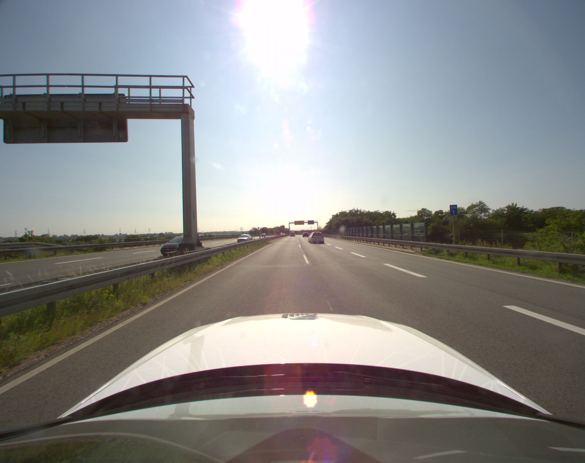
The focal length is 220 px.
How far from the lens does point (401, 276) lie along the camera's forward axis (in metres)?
7.39

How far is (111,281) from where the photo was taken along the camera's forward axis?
4520 mm

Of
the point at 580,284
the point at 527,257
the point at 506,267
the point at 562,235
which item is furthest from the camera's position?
the point at 562,235

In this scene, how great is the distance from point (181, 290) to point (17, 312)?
3009 mm

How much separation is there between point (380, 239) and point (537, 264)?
45.0 feet

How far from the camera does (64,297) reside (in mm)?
3587

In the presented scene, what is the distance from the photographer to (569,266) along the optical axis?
761cm

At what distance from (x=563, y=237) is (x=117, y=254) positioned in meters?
28.5

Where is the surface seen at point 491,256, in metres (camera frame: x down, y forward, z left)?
(1.27, 10.59, -9.44)

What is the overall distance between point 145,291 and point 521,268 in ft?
42.2

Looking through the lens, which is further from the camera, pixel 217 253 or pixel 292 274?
pixel 217 253

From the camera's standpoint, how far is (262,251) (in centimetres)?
1783

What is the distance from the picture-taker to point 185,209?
9057mm

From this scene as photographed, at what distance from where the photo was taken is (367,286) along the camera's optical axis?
6054 mm

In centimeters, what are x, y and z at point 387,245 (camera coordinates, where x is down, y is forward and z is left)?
(149, 2132, -883)

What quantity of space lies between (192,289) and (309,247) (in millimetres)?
15747

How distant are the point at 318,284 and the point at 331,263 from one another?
175 inches

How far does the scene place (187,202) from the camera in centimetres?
904

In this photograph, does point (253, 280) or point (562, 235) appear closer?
point (253, 280)

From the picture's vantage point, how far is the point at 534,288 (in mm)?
5832

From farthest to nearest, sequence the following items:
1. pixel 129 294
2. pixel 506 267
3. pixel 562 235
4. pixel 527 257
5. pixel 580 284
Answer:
1. pixel 562 235
2. pixel 506 267
3. pixel 527 257
4. pixel 580 284
5. pixel 129 294

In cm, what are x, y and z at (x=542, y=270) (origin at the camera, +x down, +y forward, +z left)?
(146, 802, -903)

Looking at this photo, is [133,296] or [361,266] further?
[361,266]
